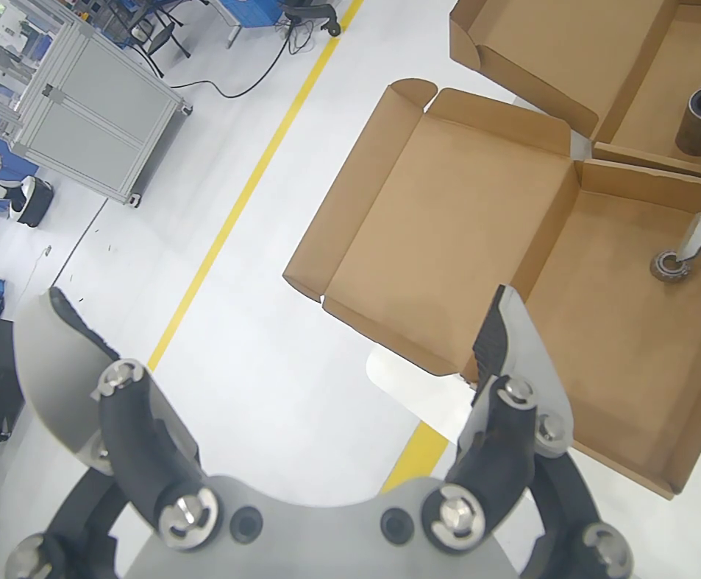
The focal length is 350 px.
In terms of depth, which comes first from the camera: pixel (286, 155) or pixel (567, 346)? Pixel (567, 346).
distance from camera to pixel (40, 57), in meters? 1.85 m.
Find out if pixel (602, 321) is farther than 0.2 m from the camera Yep.
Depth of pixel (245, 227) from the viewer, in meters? 1.82 m.
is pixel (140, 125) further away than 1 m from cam Yep.
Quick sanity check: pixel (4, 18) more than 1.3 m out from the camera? Yep.
